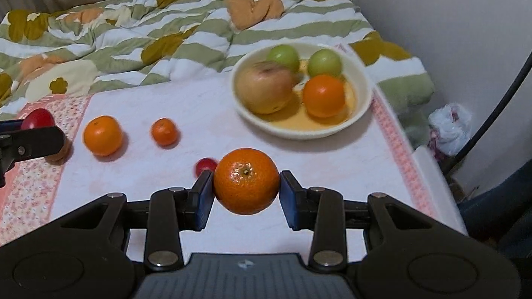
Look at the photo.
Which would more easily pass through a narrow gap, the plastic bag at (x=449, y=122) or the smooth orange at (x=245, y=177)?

The smooth orange.

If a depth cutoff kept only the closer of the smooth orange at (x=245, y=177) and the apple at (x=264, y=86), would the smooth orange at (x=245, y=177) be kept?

Yes.

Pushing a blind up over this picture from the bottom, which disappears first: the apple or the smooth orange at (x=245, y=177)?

The smooth orange.

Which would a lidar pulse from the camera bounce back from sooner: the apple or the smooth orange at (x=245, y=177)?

The smooth orange.

